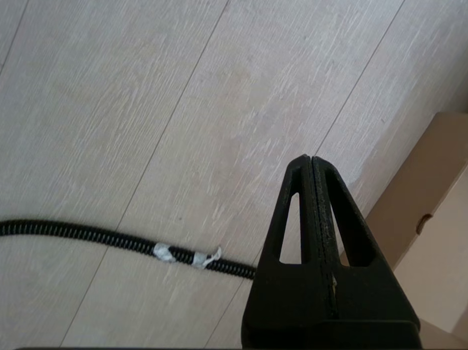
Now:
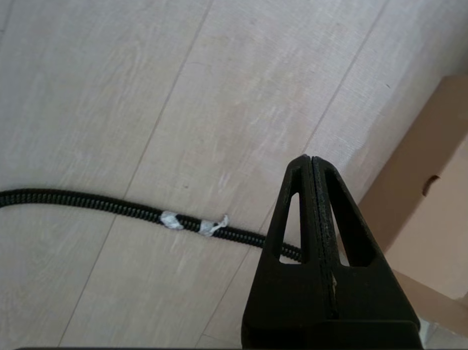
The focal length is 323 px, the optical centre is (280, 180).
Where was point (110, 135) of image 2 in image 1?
[105, 167]
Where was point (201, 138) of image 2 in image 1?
[196, 171]
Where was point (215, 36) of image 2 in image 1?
[212, 72]
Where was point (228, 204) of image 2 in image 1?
[222, 236]
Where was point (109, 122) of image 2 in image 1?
[104, 154]
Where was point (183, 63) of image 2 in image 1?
[180, 98]
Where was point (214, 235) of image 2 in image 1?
[207, 267]
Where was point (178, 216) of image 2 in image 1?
[171, 248]
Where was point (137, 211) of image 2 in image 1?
[130, 242]
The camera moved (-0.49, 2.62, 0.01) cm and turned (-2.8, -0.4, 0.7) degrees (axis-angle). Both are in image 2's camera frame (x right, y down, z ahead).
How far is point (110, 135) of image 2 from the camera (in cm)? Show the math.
Match in image 1: (105, 167)
Lens distortion: small
Corrected for the turn = (105, 167) rotated by (2.8, 0.4, -0.7) degrees = (107, 153)
Parallax in y = 153 - 135 = 18 px
Pixels from centre = 153 - 180 = -27 px
Depth = (focal length · move down - pixels from centre · move ahead) / parallax = (323 · 2.62 - (-27) · 0.01) / 18 = (846.26 - (-0.27)) / 18 = 846.53 / 18 = 47.0 cm
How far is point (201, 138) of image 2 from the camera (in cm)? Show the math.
Match in image 1: (196, 171)
Lens distortion: small
Corrected for the turn = (196, 171) rotated by (2.8, 0.4, -0.7) degrees = (198, 156)
Parallax in y = 156 - 138 = 18 px
Pixels from centre = 156 - 180 = -24 px
Depth = (focal length · move down - pixels from centre · move ahead) / parallax = (323 · 2.62 - (-24) · 0.01) / 18 = (846.26 - (-0.24)) / 18 = 846.5 / 18 = 47.0 cm
